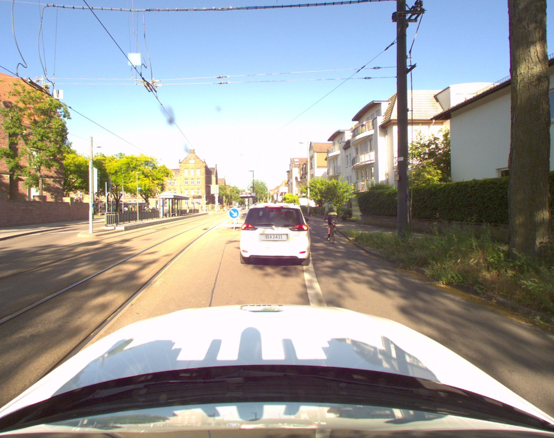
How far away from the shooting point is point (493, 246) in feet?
16.7

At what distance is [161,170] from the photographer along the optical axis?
183 ft

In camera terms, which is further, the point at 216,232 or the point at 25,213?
the point at 25,213

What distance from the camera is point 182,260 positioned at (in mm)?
7452

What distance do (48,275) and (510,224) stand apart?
31.5 feet

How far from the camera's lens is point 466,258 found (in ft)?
18.6

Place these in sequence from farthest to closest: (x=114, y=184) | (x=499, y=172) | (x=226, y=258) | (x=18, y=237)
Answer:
(x=114, y=184) > (x=499, y=172) > (x=18, y=237) > (x=226, y=258)

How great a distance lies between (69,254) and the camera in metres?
8.60

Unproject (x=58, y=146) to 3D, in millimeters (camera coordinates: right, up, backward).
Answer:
(-27972, 9088, -31240)

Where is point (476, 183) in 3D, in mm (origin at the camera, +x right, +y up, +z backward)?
(7200, 1298, -10084)

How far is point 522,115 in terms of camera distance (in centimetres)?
480

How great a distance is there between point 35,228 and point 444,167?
30.6 meters

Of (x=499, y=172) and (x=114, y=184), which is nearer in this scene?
(x=499, y=172)

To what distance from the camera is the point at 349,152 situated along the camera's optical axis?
33.3 metres

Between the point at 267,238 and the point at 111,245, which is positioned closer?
the point at 267,238

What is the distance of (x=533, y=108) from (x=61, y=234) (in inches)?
777

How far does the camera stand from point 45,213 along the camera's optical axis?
23.9 metres

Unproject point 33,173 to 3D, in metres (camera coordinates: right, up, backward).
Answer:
(-32.84, 6.08, -32.80)

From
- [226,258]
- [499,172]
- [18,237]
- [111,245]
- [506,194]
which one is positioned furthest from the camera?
[499,172]

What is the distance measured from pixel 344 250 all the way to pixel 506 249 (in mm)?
4923

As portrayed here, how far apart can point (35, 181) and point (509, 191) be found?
141 ft

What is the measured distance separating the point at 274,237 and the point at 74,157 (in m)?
63.9

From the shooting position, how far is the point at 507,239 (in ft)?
16.9
